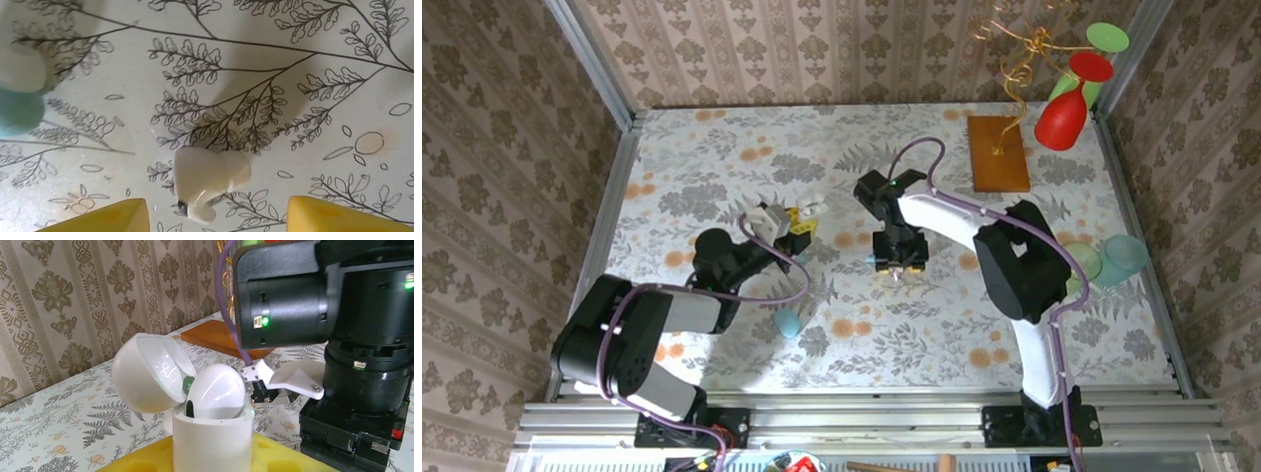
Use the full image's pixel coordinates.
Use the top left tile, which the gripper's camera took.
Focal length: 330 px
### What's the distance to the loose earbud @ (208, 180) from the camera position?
9.1 centimetres

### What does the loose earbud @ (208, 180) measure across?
2.0 centimetres

